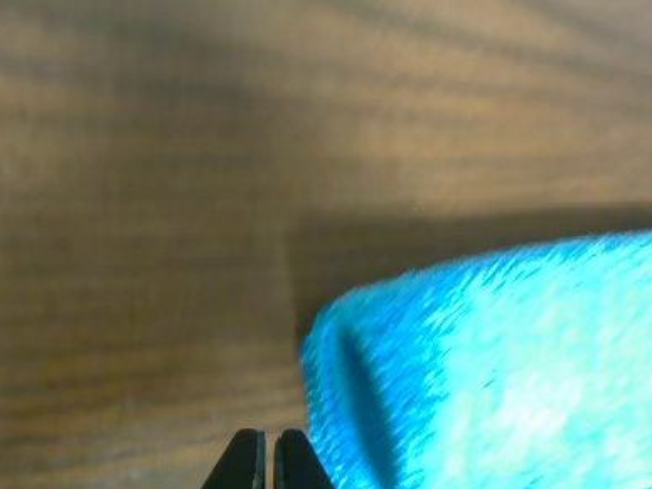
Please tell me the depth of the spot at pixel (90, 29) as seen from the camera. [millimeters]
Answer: 131 millimeters
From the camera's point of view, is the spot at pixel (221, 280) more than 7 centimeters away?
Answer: yes
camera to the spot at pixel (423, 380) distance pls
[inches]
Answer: 5.3 inches
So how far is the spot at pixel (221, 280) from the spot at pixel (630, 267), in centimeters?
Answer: 11.6 centimeters
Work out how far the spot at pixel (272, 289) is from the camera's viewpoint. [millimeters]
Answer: 139 millimeters
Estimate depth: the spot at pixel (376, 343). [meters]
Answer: 0.131 meters
